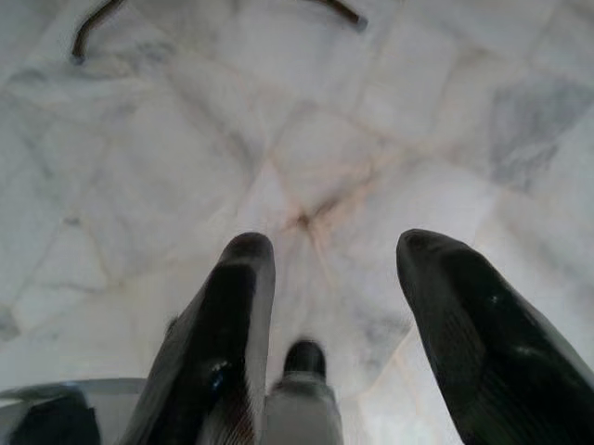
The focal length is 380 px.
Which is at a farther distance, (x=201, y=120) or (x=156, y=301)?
(x=201, y=120)

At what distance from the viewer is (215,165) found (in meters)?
0.756

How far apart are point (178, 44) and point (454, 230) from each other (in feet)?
2.328

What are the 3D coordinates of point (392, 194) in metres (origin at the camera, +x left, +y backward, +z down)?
(-0.175, -0.697, -0.049)

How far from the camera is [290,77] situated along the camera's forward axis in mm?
800

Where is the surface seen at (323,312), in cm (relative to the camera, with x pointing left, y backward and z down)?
(-4.5, -65.6, 16.1)

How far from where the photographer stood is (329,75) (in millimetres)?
793

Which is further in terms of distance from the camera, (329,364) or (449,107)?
(449,107)

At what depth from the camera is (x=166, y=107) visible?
81.3 centimetres

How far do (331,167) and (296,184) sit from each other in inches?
2.95

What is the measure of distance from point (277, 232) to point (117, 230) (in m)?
0.325

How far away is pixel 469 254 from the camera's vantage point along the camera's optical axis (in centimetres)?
9.0

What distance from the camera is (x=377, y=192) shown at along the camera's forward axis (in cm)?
70.1

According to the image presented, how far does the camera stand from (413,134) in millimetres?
732

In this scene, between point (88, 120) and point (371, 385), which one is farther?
point (88, 120)

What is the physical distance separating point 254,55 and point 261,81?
0.228 feet

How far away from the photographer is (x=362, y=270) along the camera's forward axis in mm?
668
